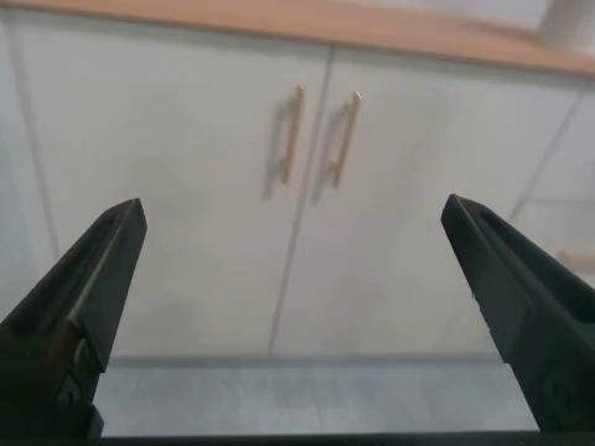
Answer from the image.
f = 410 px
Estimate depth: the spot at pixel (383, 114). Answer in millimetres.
616
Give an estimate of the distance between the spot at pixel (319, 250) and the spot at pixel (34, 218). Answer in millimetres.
477
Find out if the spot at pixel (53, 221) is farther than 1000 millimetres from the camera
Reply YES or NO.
NO
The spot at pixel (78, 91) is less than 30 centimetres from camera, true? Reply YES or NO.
NO
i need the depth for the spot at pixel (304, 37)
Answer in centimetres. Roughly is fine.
52
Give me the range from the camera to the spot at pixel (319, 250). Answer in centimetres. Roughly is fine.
75
